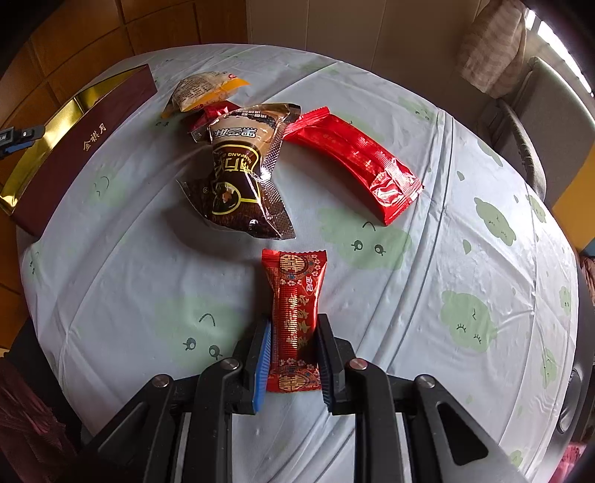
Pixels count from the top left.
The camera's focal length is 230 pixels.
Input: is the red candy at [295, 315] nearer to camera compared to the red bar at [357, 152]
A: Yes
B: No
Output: A
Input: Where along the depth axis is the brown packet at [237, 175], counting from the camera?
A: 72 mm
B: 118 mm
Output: B
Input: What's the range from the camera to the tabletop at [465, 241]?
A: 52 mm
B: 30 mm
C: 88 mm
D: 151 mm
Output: D
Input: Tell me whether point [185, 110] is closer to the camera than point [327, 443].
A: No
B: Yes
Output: A
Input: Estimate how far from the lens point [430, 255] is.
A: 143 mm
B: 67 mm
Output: A
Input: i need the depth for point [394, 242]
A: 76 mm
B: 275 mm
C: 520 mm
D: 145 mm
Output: D
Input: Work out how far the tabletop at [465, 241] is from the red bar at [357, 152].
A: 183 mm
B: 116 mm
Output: B
